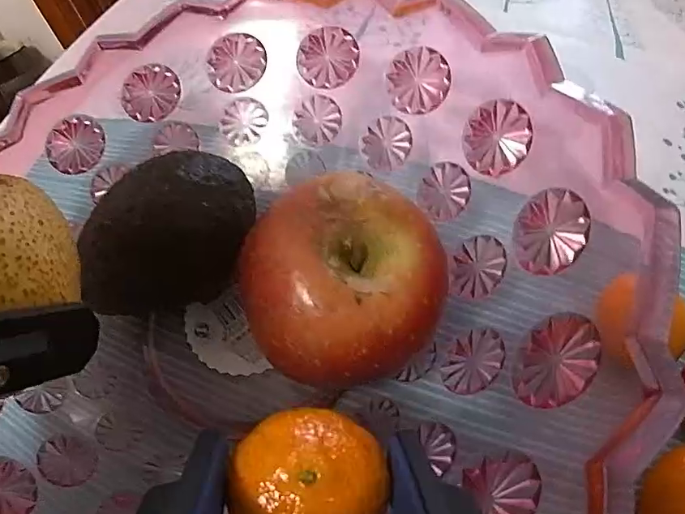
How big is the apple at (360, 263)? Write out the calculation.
Actual span ≈ 6.2 cm
Opposite edges: (267, 357), (417, 207)
Span in pixels = √((417 − 267)² + (357 − 207)²) = 212 px
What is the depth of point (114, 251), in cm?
16.4
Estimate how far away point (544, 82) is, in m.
0.14
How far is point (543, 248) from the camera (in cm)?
14.3
